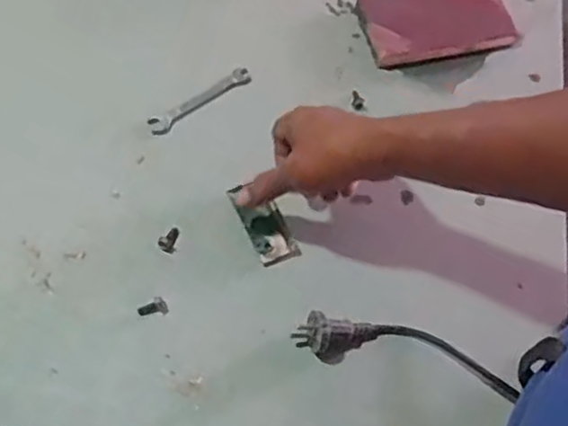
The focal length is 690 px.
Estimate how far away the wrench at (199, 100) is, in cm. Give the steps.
Opposite edges: (150, 131), (249, 73)
True size across the view ≈ 11.3 cm
Size in pixels = √((249 − 150)² + (131 − 73)²) = 115 px
Depth = focal length × true size / size in pixels = 690 × 11.3 / 115 = 67.8 cm
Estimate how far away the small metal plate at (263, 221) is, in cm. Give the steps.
Opposite edges: (241, 185), (281, 263)
True size across the view ≈ 7.9 cm
Size in pixels = √((281 − 241)² + (263 − 185)²) = 88 px
Depth = focal length × true size / size in pixels = 690 × 7.9 / 88 = 61.9 cm
